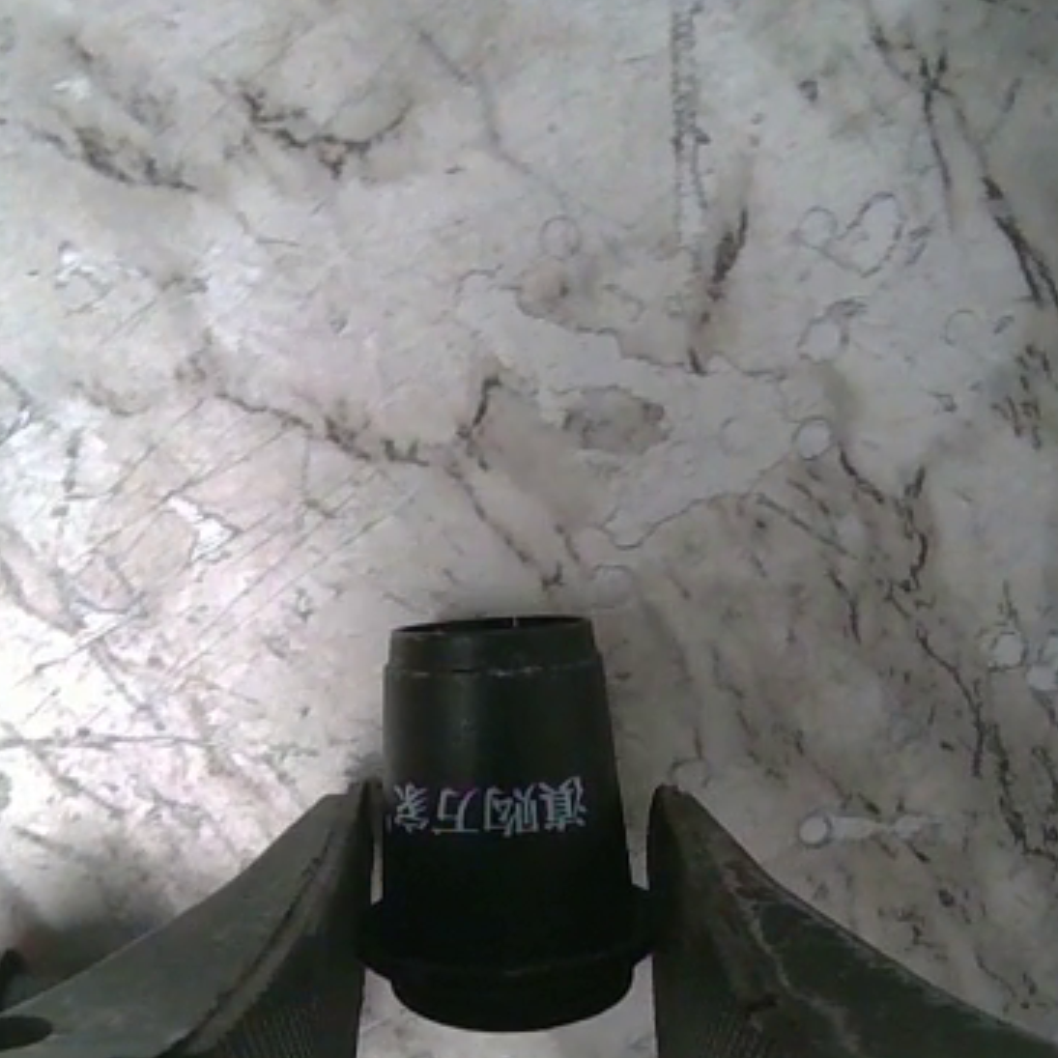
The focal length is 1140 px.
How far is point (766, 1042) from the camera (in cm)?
7.3
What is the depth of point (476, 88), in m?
0.128
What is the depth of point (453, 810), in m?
0.123
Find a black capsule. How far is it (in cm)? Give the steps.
Location: (500, 830)
Edge pixels: (505, 618), (505, 1030)
Size in pixels = 1030 − 618 = 412 px
Real size ≈ 4.5 cm
Distance from the camera = focal length × real size / size in pixels = 1140 × 4.5 / 412 = 12.5 cm
